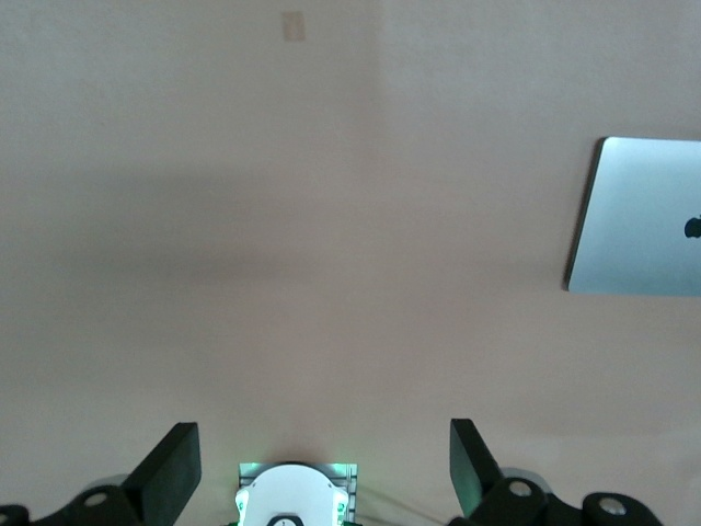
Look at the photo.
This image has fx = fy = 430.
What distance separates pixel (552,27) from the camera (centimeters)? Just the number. 48
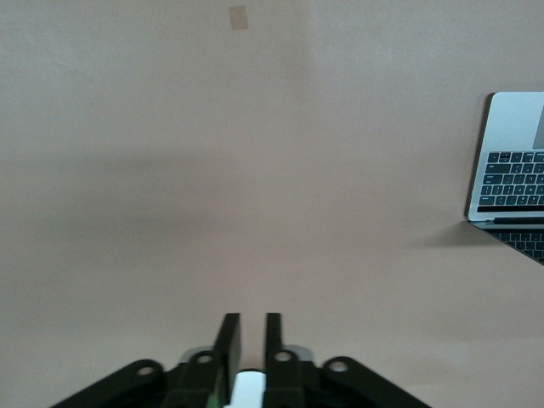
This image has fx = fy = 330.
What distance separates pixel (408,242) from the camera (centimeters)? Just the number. 58
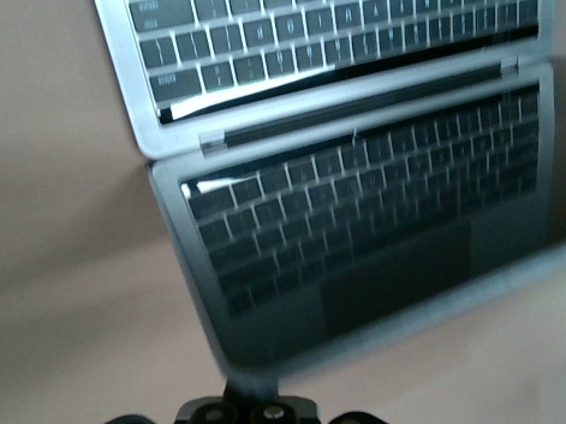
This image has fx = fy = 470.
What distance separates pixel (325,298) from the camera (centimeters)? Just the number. 20
